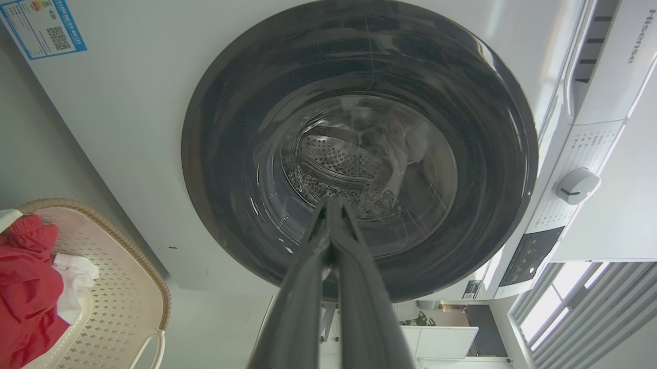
So how far away from us is the dark control panel at pixel (532, 254) in this picture?

about 0.486 m

From where this photo was taken, how far away is the spot at (586, 244)?

about 0.507 m

What distance is the spot at (210, 137) from the camera at?

about 0.331 m

How far is it from the spot at (210, 137) over to the dark control panel at pixel (532, 254)?

about 0.616 m

